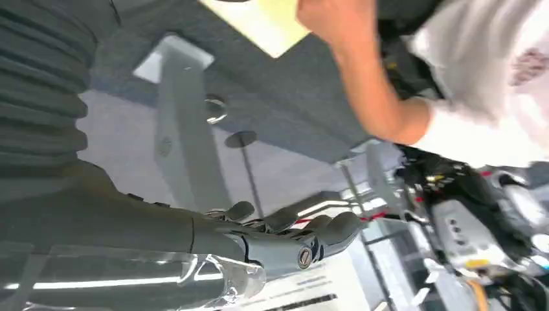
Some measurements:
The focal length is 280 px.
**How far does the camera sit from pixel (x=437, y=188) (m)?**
1.59 m.

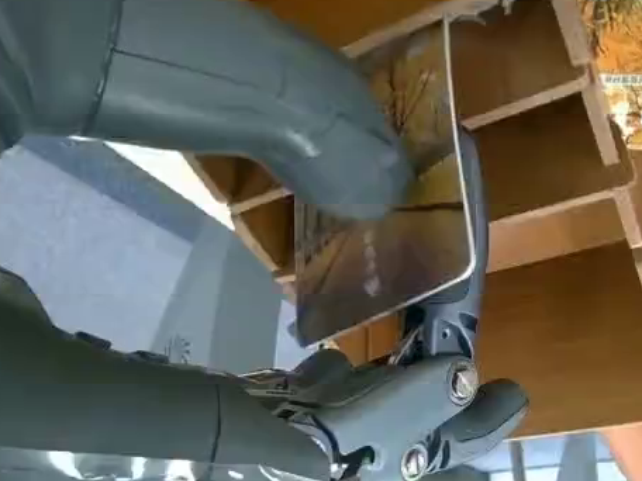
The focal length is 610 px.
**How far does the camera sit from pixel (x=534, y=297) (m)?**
0.22 m.

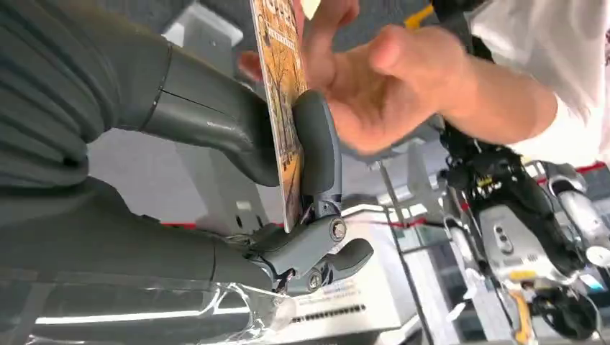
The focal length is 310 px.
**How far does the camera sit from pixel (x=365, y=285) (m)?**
4.83 m.

